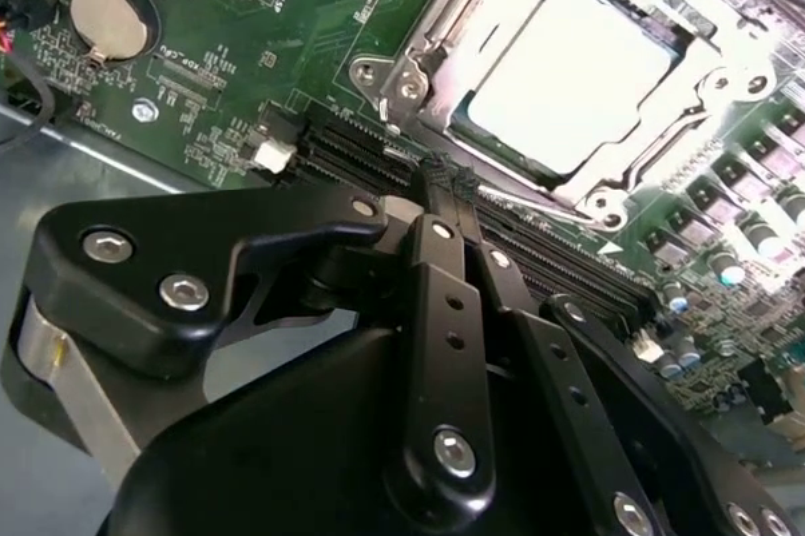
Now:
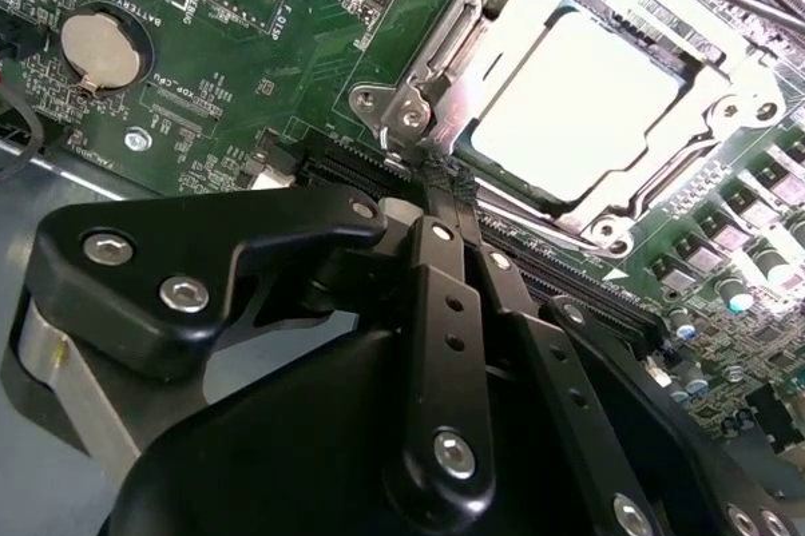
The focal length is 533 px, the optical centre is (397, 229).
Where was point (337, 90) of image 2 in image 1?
[338, 62]
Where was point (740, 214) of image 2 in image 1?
[731, 187]
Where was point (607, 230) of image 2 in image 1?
[601, 203]
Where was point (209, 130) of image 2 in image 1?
[213, 102]
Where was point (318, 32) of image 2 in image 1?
[320, 5]
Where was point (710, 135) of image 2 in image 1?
[702, 108]
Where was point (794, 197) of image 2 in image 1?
[785, 170]
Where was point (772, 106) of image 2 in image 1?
[763, 79]
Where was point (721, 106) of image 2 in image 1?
[712, 78]
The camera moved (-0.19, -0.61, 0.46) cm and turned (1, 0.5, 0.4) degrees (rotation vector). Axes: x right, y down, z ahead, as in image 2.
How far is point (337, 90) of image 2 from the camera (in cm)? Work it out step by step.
Same point in image 1: (338, 62)
Lens distortion: small
With the camera's turn undone = (338, 62) rotated by (-1, -0.5, -0.4) degrees = (332, 72)
Shift in y = 72 - 90 = -18 px
Pixels from centre = 72 - 229 = -157 px
Depth = (focal length × move down - pixels from centre × move ahead) / shift = (533 × (-0.61) - (-157) × 0.46) / (-18) = (-325.13 - (-72.22)) / (-18) = -252.91 / (-18) = 14.1 cm
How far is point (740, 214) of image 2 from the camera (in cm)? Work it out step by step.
Same point in image 1: (731, 187)
Lens distortion: small
With the camera's turn undone = (731, 187) rotated by (-1, -0.5, -0.4) degrees = (724, 194)
Shift in y = 194 - 214 = -20 px
Pixels from centre = 194 - 229 = -35 px
Depth = (focal length × move down - pixels from centre × move ahead) / shift = (533 × (-0.61) - (-35) × 0.46) / (-20) = (-325.13 - (-16.1)) / (-20) = -309.03 / (-20) = 15.5 cm
